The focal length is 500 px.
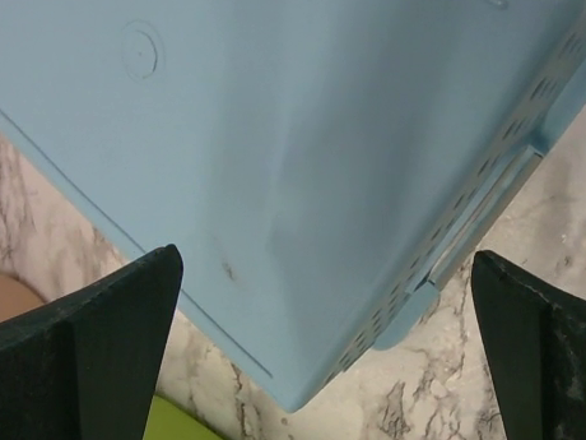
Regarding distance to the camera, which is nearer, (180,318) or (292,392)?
(292,392)

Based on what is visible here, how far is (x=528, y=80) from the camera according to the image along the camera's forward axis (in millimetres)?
130

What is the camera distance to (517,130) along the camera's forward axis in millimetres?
163

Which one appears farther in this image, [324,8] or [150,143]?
[150,143]

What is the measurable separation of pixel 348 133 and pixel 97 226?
0.146m

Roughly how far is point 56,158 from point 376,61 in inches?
6.89

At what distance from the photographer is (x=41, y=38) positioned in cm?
23.6

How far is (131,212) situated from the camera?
23.3 centimetres

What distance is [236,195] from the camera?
0.644ft

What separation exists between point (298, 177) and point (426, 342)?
0.449 ft

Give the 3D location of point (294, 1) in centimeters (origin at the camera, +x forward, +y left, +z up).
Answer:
(16.1, -0.1, 7.1)

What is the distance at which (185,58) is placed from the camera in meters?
0.193

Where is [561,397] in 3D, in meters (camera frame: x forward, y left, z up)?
(0.086, -0.048, -0.032)

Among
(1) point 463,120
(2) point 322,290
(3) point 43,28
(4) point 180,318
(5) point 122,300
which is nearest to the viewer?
(5) point 122,300

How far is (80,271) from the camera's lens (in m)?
0.430

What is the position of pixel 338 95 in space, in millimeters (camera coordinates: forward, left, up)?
(161, -15, 41)

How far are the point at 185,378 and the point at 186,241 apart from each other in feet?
0.677

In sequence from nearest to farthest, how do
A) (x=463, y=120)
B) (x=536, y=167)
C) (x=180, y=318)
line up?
(x=463, y=120) < (x=536, y=167) < (x=180, y=318)

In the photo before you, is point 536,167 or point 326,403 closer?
point 536,167

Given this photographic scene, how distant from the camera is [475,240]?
229 mm

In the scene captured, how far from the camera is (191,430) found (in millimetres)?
373

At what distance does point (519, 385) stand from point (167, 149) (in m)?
0.159

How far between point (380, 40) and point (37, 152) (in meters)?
0.193
